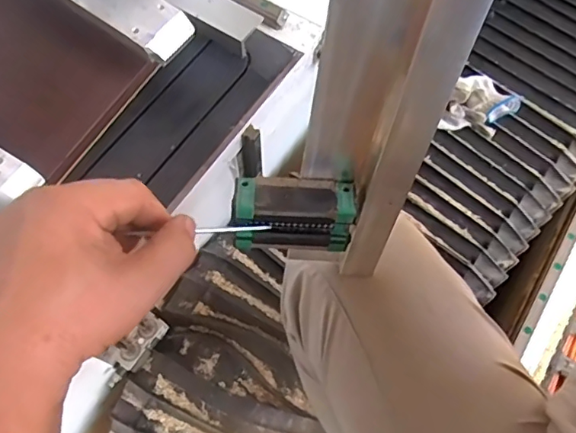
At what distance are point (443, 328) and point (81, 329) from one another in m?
0.269

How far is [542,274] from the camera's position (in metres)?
0.830

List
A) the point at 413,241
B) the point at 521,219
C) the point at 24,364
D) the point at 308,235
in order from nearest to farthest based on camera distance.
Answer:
the point at 24,364, the point at 308,235, the point at 413,241, the point at 521,219

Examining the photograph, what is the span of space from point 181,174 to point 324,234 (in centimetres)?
34.5

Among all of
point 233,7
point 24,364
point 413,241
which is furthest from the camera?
point 233,7

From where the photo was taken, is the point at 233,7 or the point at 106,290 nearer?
the point at 106,290

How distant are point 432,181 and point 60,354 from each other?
0.692 meters

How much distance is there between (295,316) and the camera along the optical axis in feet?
1.418

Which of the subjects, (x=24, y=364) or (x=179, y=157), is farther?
(x=179, y=157)

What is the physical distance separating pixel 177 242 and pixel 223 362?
16.44 inches

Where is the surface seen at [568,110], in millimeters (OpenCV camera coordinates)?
(476, -180, 862)

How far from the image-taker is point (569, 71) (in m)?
0.887

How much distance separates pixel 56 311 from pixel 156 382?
1.519ft

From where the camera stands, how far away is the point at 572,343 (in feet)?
3.083

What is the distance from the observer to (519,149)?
0.848m

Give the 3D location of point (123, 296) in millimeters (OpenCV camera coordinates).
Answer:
(-83, 40, 254)

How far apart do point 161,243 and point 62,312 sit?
60 mm

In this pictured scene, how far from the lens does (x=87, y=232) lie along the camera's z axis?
0.830ft

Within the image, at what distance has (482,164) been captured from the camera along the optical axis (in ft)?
2.769

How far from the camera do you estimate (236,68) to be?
0.699 meters

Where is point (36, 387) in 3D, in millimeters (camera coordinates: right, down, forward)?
(-115, 79, 234)

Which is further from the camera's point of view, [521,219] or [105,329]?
[521,219]

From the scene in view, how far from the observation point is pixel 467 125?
33.10 inches
